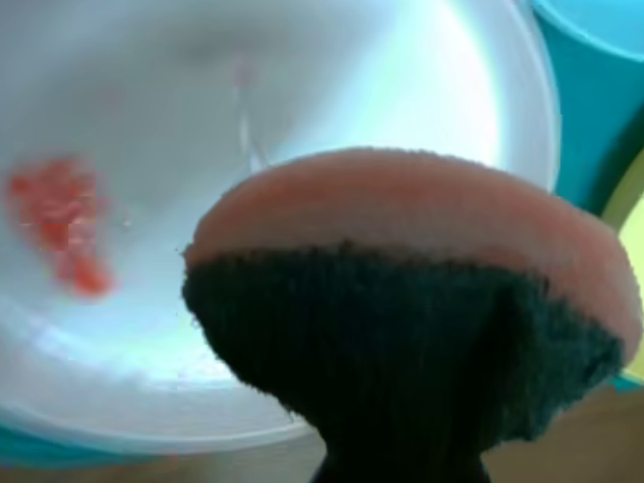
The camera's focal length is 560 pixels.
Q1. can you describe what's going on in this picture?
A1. a dark fuzzy thing with a pinkish rounded end sticks up from the bottom, over a shiny white round dish. the dish has a small clump of red bits on its left side. there's teal around the dish, a bit of yellow at the right edge and a brown surface at the bottom.

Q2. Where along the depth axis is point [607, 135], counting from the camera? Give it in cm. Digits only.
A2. 17.9

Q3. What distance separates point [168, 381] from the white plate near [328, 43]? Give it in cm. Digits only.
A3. 13.2

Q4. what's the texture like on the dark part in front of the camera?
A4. fuzzy, like felt or fleece

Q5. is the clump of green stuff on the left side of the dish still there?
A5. there's a clump there, but it's red

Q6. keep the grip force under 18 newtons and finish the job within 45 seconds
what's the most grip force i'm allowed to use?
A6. under 18 newtons

